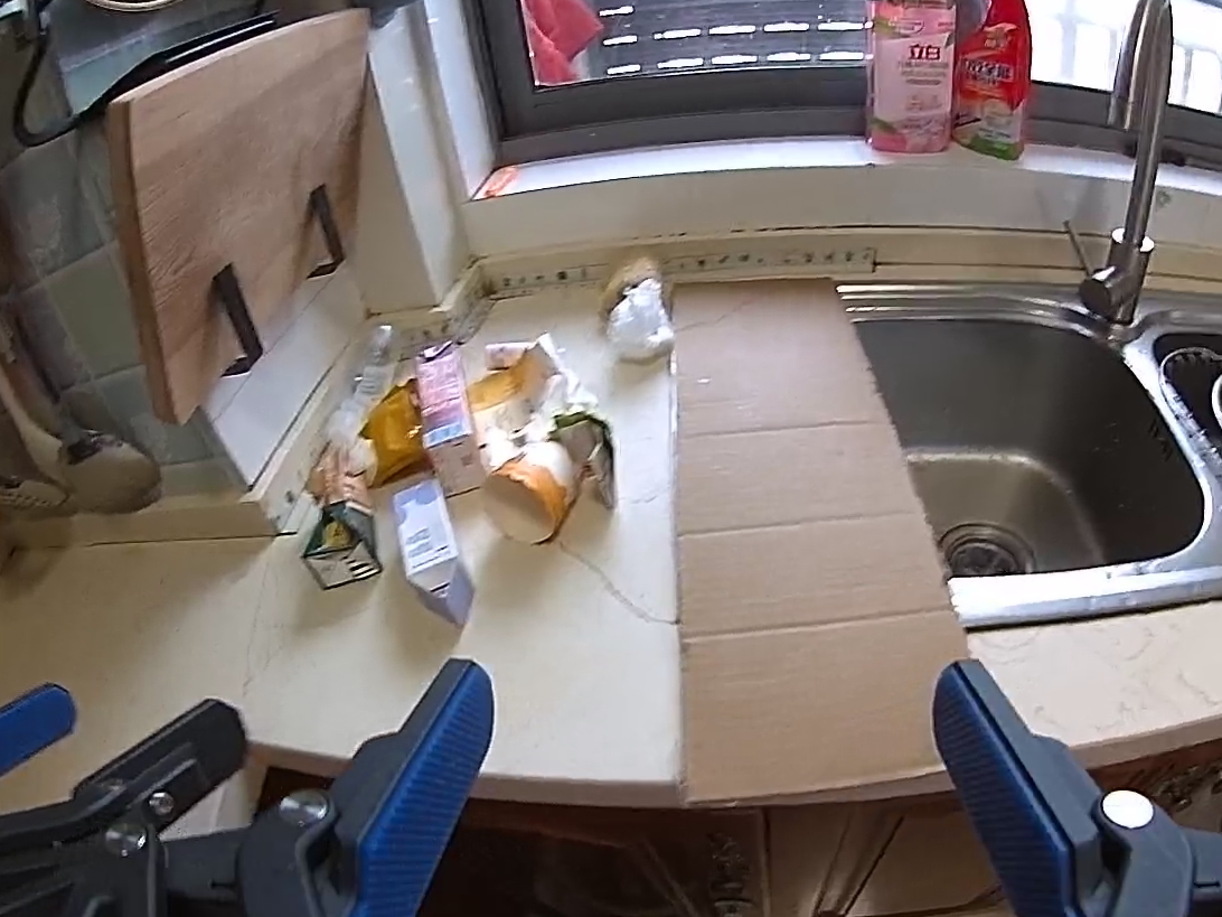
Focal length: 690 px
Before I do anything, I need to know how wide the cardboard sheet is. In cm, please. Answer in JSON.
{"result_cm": 16.2}
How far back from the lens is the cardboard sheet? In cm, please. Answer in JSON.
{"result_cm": 38.0}
